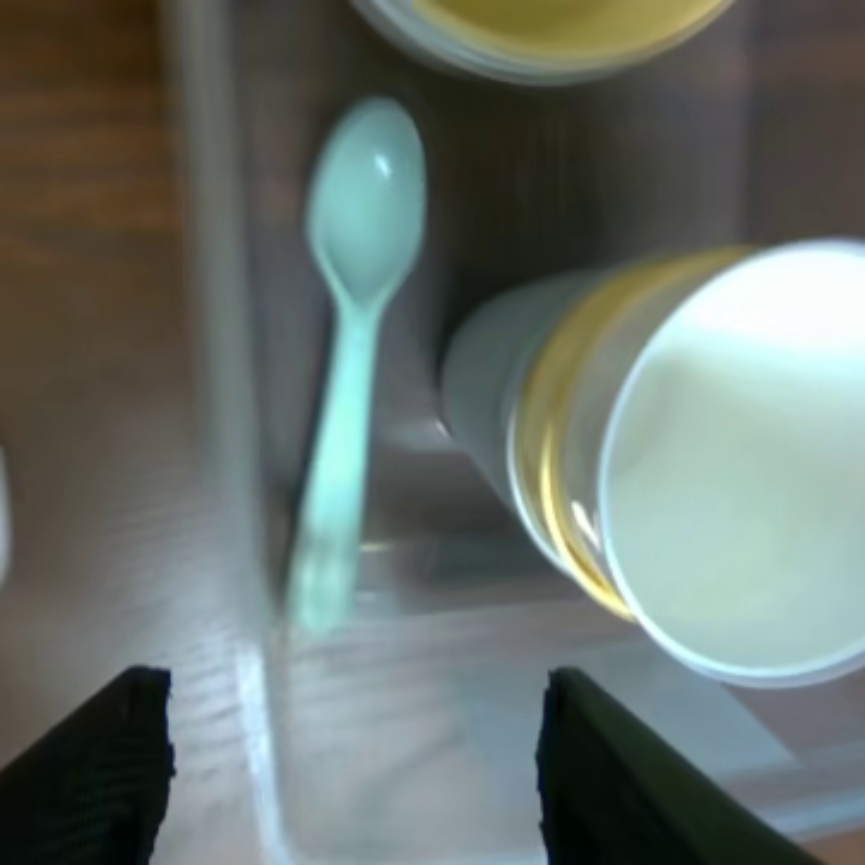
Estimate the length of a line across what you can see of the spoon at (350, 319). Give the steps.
True size ≈ 16.7 cm
Opposite edges: (306, 631), (382, 98)
Size in pixels = √((382 − 306)² + (631 − 98)²) = 538 px
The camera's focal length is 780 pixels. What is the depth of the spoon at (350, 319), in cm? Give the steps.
Distance from the camera = focal length × true size / size in pixels = 780 × 16.7 / 538 = 24.2 cm
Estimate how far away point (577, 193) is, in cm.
24.3
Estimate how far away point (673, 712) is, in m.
0.29
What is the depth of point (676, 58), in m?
0.24
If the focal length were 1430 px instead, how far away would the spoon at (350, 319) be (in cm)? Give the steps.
Distance from the camera = focal length × true size / size in pixels = 1430 × 16.7 / 538 = 44.4 cm
